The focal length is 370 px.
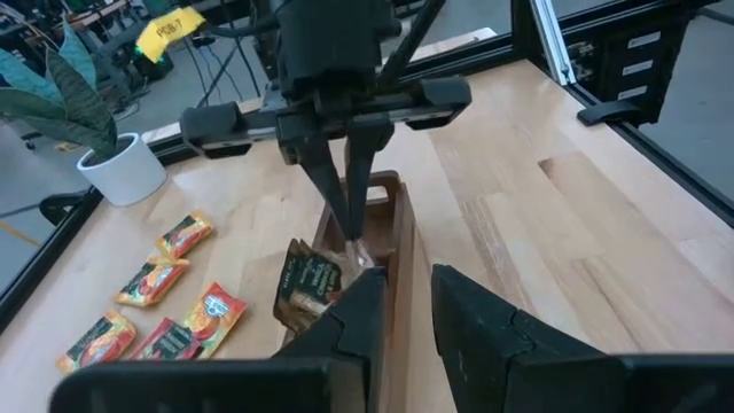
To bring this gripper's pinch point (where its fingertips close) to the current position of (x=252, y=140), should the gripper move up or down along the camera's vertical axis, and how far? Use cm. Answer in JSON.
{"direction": "up", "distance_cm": 6.4}

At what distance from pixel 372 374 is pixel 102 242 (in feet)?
1.90

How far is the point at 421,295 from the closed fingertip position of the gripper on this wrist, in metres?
0.21

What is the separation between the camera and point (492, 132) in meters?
0.46

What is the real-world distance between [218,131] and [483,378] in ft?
0.66

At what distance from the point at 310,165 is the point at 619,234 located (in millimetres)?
257

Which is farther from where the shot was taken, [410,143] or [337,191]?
[410,143]

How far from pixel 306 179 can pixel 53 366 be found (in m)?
0.33

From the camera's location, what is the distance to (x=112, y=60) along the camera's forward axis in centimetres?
389.1

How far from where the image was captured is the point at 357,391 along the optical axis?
0.169ft

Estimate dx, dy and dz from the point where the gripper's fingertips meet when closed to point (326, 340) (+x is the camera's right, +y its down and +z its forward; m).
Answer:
(-0.018, 0.003, -0.046)

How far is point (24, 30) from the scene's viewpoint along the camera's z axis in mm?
3348

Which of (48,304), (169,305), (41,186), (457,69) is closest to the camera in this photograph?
(169,305)

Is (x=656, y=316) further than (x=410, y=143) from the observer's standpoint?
No

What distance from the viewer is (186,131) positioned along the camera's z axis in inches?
8.37

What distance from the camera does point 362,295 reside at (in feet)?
0.27

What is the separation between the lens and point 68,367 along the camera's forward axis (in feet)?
1.16

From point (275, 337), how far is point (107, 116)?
16.86 inches

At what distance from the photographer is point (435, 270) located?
0.340 ft

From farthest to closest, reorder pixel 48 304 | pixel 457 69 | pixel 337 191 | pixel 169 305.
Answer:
1. pixel 457 69
2. pixel 48 304
3. pixel 169 305
4. pixel 337 191

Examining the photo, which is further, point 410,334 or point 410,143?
point 410,143

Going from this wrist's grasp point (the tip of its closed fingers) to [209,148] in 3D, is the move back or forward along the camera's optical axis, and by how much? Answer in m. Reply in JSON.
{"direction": "forward", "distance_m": 0.125}

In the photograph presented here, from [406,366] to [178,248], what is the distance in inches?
12.24

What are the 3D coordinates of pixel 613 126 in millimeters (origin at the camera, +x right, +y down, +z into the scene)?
(266, -92, 403)

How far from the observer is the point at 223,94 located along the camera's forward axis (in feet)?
11.18

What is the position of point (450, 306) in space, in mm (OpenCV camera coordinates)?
(18, 22, 85)

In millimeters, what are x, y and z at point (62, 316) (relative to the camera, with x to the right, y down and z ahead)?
(-349, 120, 416)
